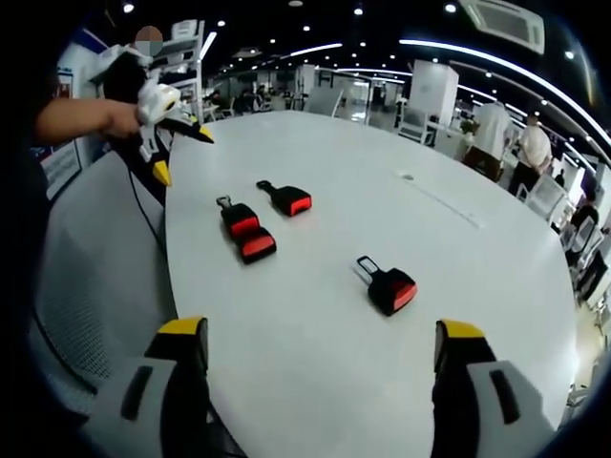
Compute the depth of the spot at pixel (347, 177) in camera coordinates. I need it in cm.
~48.5 cm
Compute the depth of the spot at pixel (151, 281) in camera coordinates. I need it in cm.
~22.7 cm
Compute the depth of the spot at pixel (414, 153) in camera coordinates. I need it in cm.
~76.1 cm
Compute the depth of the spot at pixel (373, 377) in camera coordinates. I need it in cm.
~15.7 cm
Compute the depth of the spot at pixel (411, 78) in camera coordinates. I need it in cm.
~347.6 cm
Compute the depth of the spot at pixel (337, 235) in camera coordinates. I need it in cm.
~31.8 cm
